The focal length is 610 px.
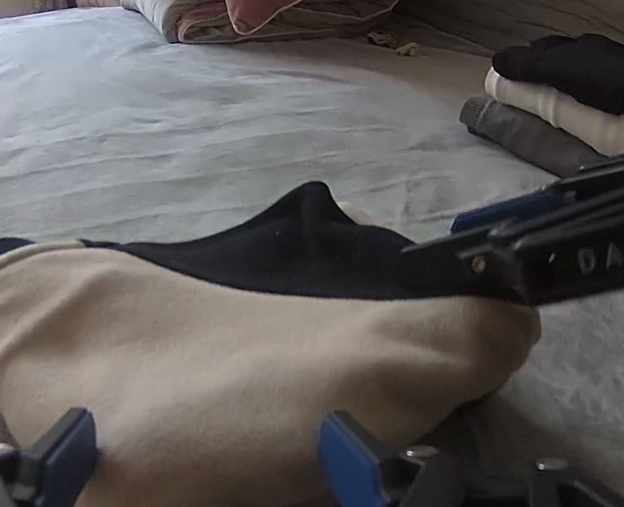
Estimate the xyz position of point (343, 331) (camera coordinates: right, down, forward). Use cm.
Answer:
(1.0, 2.4, 18.7)

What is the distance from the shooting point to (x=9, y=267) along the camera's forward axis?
21.9 centimetres

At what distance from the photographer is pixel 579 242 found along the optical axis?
6.17 inches

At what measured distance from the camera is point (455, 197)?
0.470 m

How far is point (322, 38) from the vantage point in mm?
1077

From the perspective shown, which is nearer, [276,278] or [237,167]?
[276,278]

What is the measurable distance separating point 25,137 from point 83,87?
0.190 meters

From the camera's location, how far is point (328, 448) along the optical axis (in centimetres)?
13.3

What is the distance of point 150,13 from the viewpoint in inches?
42.59

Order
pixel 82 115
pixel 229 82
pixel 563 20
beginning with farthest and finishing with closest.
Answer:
pixel 563 20 → pixel 229 82 → pixel 82 115

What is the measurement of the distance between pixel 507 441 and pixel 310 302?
106mm

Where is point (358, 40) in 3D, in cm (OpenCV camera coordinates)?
(9.3, -38.7, 106.1)

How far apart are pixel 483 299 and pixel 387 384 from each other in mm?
52

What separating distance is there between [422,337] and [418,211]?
0.853ft

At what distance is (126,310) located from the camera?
199 millimetres

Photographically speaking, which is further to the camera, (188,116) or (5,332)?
(188,116)

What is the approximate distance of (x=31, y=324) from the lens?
7.66 inches

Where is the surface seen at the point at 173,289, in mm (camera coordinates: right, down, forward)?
(-49, 13, 211)

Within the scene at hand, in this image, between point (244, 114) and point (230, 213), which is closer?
point (230, 213)

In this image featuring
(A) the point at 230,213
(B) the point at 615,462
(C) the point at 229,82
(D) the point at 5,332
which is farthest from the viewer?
(C) the point at 229,82

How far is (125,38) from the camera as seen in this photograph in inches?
39.82

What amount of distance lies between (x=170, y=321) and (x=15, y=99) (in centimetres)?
56.5

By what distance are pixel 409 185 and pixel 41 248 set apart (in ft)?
1.042
